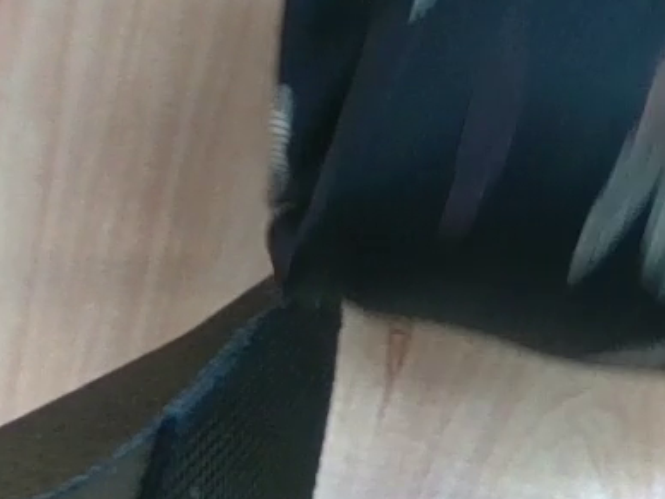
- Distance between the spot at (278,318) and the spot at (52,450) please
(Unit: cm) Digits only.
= 3.8
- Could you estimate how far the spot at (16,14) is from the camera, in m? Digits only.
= 0.153
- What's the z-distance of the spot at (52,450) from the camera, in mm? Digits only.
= 91
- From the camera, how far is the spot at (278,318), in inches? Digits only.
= 4.9
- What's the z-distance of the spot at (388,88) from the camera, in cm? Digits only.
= 9.3
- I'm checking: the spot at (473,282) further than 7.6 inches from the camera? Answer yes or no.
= no
